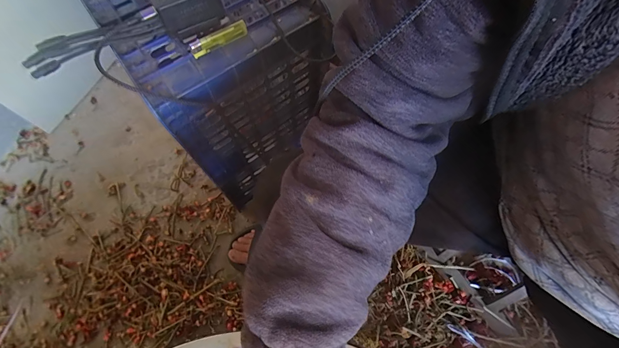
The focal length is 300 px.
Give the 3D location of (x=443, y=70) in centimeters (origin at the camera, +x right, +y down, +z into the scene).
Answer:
(8.8, -6.8, 20.0)

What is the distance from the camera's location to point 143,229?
0.750 m

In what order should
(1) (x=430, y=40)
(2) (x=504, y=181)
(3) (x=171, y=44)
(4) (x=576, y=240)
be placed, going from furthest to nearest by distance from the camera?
1. (3) (x=171, y=44)
2. (2) (x=504, y=181)
3. (4) (x=576, y=240)
4. (1) (x=430, y=40)

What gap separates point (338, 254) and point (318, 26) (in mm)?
358

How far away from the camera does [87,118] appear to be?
84.5 cm

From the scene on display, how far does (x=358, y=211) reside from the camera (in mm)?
214

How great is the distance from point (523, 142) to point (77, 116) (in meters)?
1.027

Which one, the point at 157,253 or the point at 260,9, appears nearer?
the point at 260,9

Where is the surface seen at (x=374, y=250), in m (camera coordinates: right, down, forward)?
(0.048, 0.057, 0.227)

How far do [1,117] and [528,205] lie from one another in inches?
43.03

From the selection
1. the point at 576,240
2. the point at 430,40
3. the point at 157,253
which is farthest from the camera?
the point at 157,253

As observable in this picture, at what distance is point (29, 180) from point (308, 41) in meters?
0.813

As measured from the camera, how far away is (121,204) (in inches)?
29.89

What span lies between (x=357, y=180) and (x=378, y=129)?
4.0 centimetres

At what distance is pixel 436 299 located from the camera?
2.196 feet

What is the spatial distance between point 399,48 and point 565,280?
11.35 inches

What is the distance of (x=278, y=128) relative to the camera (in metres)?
0.592

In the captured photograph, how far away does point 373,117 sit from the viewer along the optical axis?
227 mm

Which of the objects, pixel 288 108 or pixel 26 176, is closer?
pixel 288 108

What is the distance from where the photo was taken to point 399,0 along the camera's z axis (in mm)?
193

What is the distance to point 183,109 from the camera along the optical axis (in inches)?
15.21

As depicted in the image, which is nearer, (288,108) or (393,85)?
(393,85)

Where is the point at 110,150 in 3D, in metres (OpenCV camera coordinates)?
(-0.539, -0.064, 0.822)
